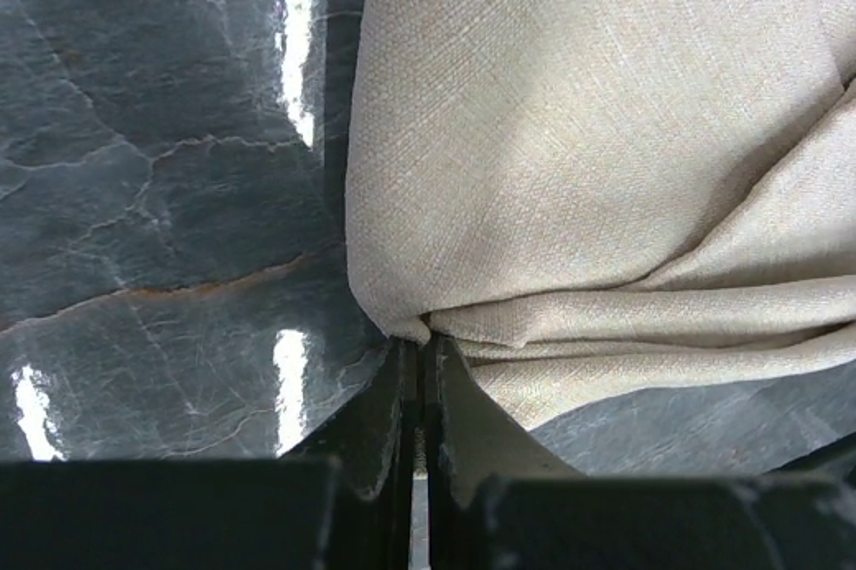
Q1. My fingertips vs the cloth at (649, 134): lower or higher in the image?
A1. Lower.

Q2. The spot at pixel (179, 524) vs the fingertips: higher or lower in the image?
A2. Lower.

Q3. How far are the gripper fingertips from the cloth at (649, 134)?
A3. 6.9 centimetres.

